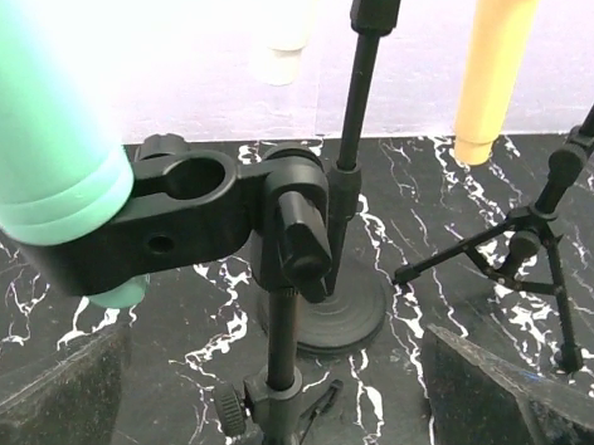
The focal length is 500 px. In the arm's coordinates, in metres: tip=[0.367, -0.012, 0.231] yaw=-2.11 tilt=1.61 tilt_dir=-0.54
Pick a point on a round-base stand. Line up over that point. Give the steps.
Round-base stand: pixel (337, 326)
Spot straight below the gripper: (276, 337)
Gap right in the image ~ 0.055 m
Gap up in the image ~ 0.150 m
Image right, in the arm's axes = (cos(yaw), sin(yaw)) = (cos(-2.11), sin(-2.11)) = (-0.513, -0.858)
Image up, in the arm's axes = (-sin(yaw), cos(yaw)) = (0.858, -0.513)
Move = gap right * image right + gap up * image up = 0.055 * (-0.513, -0.858) + 0.150 * (0.858, -0.513) = (0.100, -0.124) m
New position = tip + move = (0.367, -0.012) + (0.100, -0.124) = (0.467, -0.136) m
Distance to move = sqrt(0.100**2 + (-0.124)**2) = 0.159 m
Lined up already (within 0.02 m)? 0.159 >= 0.02, so no
